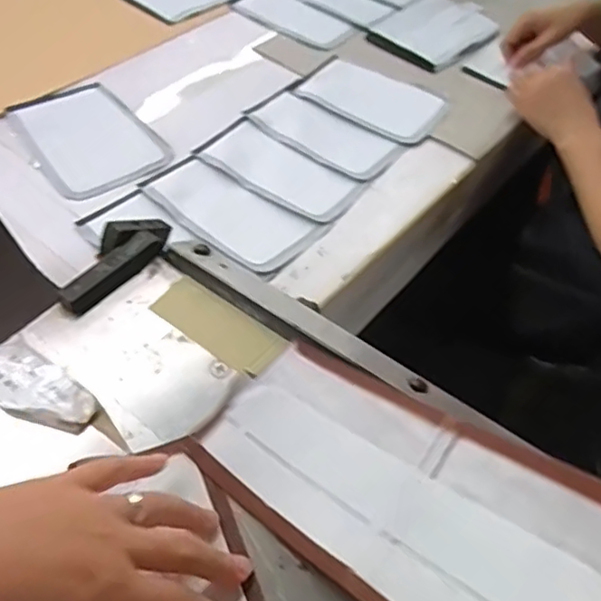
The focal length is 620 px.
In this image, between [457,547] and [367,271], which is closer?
[457,547]

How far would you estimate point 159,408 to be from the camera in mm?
383

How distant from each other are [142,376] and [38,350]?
0.231 ft

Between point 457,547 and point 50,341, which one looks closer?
point 457,547

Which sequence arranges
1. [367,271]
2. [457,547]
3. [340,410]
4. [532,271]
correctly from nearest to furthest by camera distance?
[457,547]
[340,410]
[367,271]
[532,271]

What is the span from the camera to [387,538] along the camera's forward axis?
0.32 m

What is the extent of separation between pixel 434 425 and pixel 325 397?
0.223 ft

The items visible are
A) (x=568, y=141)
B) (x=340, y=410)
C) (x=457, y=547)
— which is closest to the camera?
(x=457, y=547)

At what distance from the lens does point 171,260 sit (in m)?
0.45

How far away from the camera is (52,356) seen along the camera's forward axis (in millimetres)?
395

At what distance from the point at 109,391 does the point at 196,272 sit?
0.357 ft

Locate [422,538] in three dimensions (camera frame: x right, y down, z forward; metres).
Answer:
(0.061, 0.120, 0.319)

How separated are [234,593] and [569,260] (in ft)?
2.22

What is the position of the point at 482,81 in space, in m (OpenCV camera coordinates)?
(0.250, -0.301, 0.851)

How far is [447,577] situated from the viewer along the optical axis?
306 mm

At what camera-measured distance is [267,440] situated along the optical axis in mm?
367

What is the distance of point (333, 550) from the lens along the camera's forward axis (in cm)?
32.6

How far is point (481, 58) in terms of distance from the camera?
0.88 m

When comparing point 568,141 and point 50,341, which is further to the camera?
point 568,141

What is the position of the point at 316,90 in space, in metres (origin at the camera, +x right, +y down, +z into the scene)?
(0.020, -0.270, 0.793)

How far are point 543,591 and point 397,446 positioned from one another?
0.326ft

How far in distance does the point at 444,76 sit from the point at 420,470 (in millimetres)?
666

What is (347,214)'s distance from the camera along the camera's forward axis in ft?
2.19
